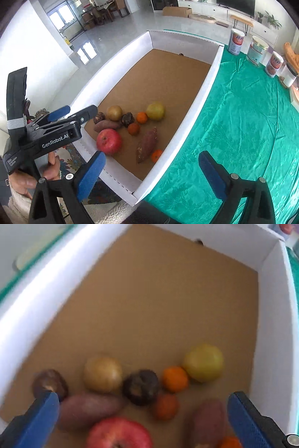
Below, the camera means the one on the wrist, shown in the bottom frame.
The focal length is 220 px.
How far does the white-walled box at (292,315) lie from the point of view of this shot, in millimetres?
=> Around 236 millimetres.
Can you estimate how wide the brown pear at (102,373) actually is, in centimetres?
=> Just about 4.3 centimetres.
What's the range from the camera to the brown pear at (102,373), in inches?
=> About 8.7 inches.
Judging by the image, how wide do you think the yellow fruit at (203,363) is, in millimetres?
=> roughly 46 millimetres
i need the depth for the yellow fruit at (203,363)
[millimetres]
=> That's 242 millimetres.
